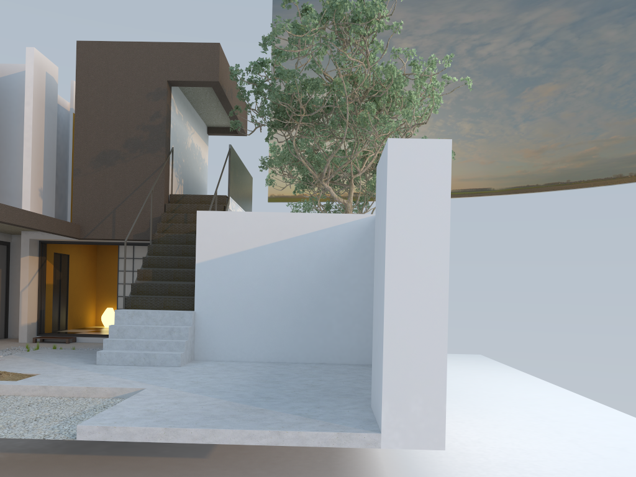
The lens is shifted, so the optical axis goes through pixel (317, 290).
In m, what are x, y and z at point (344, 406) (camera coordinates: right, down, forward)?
(0.25, 1.08, 5.12)

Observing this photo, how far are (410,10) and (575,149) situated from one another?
27.9 ft

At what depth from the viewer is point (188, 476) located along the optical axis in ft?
17.5

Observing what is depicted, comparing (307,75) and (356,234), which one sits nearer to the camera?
(356,234)

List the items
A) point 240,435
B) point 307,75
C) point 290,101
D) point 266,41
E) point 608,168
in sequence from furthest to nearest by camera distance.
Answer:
point 307,75, point 608,168, point 290,101, point 266,41, point 240,435

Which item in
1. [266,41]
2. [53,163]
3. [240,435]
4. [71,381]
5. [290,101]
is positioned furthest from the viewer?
[53,163]

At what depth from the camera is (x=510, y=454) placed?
632 cm

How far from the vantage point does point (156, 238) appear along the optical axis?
967 cm

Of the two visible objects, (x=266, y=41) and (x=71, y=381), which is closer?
(x=71, y=381)

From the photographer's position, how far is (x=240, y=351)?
27.0ft

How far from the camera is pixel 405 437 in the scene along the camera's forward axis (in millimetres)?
4157

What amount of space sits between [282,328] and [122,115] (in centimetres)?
548

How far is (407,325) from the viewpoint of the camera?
4.16 m

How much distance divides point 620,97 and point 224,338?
1609cm

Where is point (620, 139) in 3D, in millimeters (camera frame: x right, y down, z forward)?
(9677, -4833, 17561)

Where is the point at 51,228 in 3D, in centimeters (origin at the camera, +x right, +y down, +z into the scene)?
(-454, -106, 934)

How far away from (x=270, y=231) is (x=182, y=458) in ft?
11.9

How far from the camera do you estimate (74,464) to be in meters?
5.59

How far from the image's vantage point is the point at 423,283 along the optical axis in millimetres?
4157

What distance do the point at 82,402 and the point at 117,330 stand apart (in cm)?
242

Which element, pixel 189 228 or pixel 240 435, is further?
pixel 189 228

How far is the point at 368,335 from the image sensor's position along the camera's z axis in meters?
8.18

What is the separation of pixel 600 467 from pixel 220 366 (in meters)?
4.78
